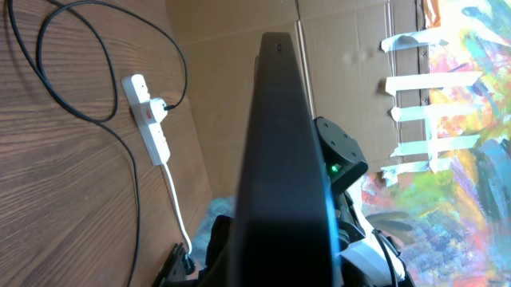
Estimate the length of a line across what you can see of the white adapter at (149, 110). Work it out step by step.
True span ≈ 20.2 cm
Opposite edges: (136, 74), (168, 158)
Span in pixels = √((168 − 136)² + (158 − 74)²) = 90 px
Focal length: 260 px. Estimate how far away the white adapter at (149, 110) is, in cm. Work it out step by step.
Distance from the camera = focal length × true span / span in pixels = 260 × 20.2 / 90 = 58.4 cm
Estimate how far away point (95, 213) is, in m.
0.391
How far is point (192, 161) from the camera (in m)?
0.864
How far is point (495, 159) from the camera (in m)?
0.944
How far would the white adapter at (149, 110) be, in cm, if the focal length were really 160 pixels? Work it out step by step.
Distance from the camera = focal length × true span / span in pixels = 160 × 20.2 / 90 = 35.9 cm
